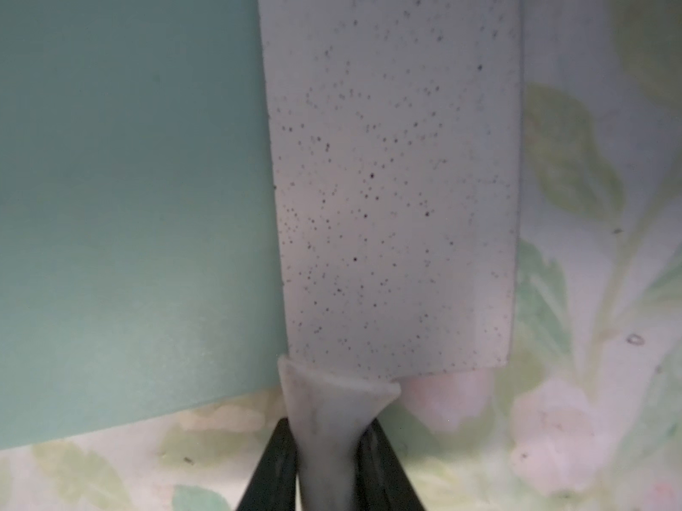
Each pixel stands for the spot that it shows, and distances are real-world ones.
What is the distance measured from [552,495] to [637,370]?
0.052 meters

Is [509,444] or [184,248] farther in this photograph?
[509,444]

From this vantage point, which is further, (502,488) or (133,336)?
(502,488)

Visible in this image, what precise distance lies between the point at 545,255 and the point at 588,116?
0.039 metres

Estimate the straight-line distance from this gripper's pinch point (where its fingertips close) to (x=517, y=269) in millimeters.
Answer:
76

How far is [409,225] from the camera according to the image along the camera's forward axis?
87mm

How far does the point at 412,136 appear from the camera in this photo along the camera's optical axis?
8.3cm

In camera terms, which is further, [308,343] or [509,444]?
[509,444]

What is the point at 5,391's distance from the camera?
83 mm

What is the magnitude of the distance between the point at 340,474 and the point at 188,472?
0.057 meters

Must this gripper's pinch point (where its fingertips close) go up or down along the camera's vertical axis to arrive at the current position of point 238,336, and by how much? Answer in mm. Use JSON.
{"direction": "up", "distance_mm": 28}

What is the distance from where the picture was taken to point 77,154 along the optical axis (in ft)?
0.243

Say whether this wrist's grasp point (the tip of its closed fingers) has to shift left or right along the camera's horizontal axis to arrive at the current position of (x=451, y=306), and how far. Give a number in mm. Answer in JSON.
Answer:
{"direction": "right", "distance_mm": 36}

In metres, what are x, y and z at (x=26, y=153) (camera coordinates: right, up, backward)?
(-0.087, 0.027, -0.072)

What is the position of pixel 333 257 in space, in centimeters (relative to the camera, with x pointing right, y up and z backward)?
(-0.3, -0.1, -8.4)

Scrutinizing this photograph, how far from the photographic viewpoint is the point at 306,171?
8.1 cm

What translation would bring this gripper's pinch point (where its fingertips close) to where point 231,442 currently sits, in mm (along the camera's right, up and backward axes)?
(-35, -8, -2)

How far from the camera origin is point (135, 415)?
0.295ft

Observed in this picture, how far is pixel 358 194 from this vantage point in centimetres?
8.4

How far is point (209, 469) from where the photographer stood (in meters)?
0.096

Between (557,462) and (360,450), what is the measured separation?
7.9 cm

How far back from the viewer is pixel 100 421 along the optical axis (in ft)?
0.292

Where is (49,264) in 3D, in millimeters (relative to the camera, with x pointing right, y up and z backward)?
(-87, -2, -78)

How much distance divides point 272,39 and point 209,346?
3.34 inches

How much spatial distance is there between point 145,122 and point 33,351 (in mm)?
77
